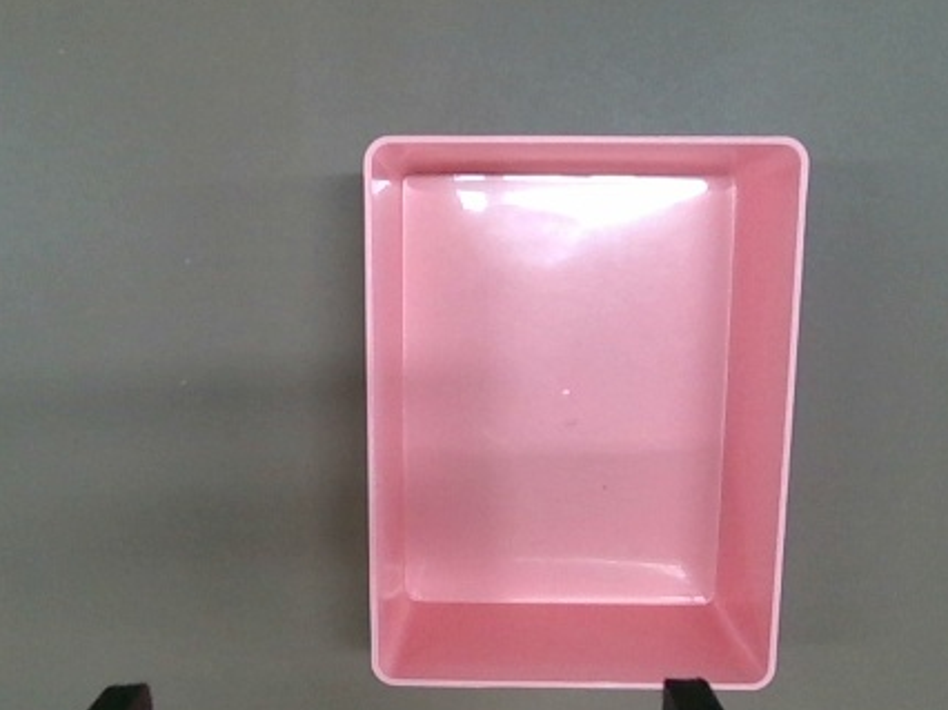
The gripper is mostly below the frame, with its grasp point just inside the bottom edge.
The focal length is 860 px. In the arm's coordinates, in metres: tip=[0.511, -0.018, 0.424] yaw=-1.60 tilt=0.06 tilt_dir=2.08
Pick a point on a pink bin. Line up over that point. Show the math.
Pink bin: at (581, 299)
Going straight down, the gripper lands at: (475, 378)
Offset right in the picture: about 0.071 m
Offset up in the picture: about 0.053 m
Picture right, in the arm's axes = (cos(yaw), sin(yaw)) = (cos(-1.60), sin(-1.60)) = (-0.029, -1.000)
Picture up, in the arm's axes = (-sin(yaw), cos(yaw)) = (1.000, -0.029)
Move = offset right * picture right + offset up * picture up = 0.071 * (-0.029, -1.000) + 0.053 * (1.000, -0.029) = (0.051, -0.073) m
Target = tip + move = (0.511, -0.018) + (0.051, -0.073) = (0.562, -0.091) m
Distance to move = sqrt(0.051^2 + (-0.073)^2) = 0.089 m
Lined up before the move (within 0.02 m)? 0.089 >= 0.02, so no
